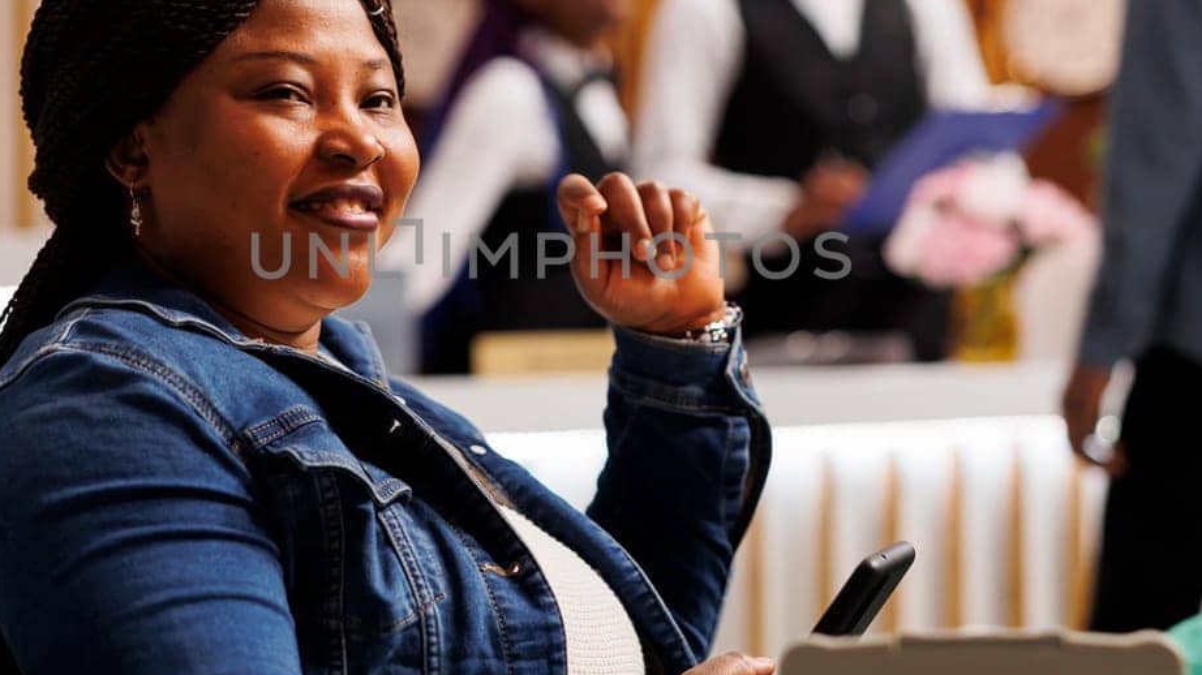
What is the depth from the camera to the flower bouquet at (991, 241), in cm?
312.6
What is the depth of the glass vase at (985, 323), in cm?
321.5
